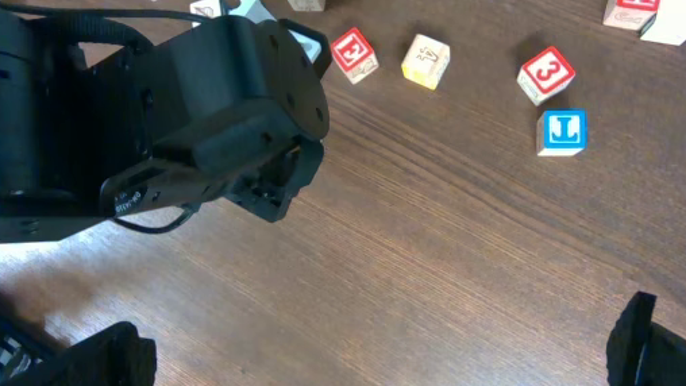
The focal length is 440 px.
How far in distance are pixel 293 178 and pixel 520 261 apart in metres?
0.203

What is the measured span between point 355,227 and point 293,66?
219 mm

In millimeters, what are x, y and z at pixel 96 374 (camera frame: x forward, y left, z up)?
(76, 42, -31)

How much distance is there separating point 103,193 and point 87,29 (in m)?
0.067

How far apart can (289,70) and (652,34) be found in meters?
0.325

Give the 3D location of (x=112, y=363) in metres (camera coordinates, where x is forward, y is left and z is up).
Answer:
(0.081, 0.042, -0.031)

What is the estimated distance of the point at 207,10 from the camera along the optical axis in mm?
416

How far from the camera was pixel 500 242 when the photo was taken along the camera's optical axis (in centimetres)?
36.4

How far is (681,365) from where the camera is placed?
7.1cm

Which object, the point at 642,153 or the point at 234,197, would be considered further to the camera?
the point at 642,153

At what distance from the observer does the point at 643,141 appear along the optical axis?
0.347 meters

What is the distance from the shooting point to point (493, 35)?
384 millimetres

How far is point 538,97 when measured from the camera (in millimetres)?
353

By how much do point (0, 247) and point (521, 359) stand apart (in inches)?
21.09

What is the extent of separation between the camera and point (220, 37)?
0.166 m

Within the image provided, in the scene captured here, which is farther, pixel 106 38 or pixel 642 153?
pixel 642 153

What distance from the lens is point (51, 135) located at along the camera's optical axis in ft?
0.531

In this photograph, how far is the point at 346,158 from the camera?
403mm

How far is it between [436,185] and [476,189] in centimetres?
3.3

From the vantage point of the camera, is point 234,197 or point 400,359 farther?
point 400,359

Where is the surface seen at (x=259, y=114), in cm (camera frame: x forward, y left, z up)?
(17.7, 3.3, 3.2)

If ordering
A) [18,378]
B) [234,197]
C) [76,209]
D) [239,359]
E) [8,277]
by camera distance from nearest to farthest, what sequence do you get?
[18,378] < [76,209] < [234,197] < [239,359] < [8,277]

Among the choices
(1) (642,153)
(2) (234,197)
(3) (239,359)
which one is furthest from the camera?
(3) (239,359)
